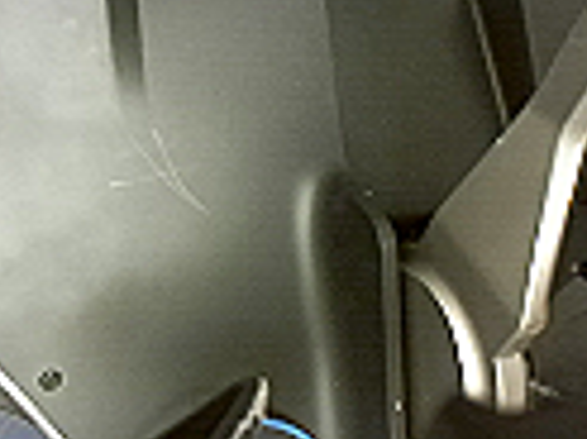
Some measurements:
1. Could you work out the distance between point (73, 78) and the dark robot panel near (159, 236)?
Roughly 94 mm in a straight line.
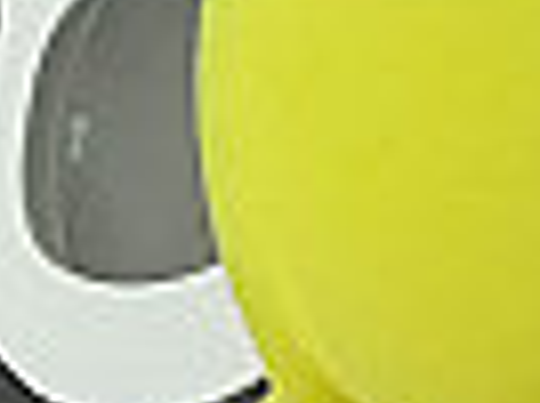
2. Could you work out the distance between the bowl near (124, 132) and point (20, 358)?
Roughly 187 mm in a straight line.
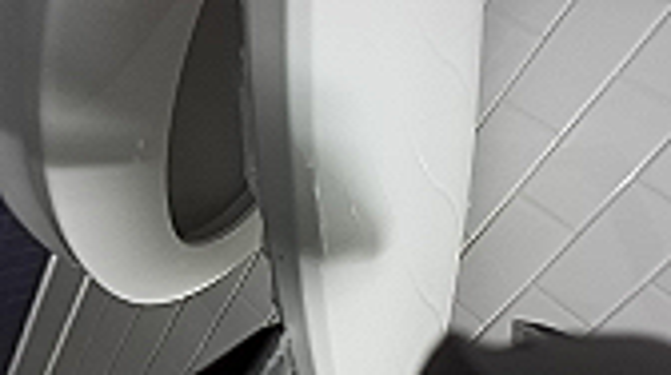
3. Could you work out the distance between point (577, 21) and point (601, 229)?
Roughly 237 mm in a straight line.
